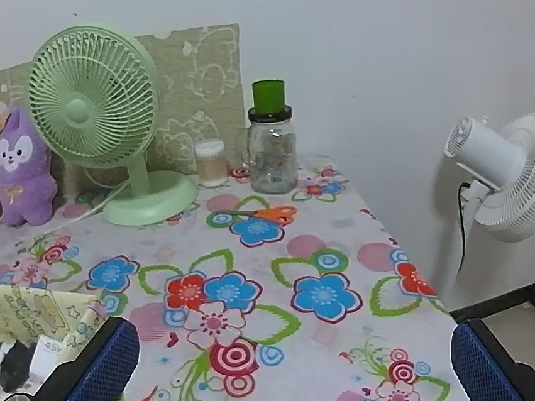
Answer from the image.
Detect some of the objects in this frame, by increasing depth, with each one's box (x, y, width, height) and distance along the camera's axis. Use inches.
green desk fan: [26, 26, 171, 200]; 17.3 in
orange scissors: [224, 206, 73, 20]; 23.6 in
glass jar: [248, 106, 49, 88]; 24.9 in

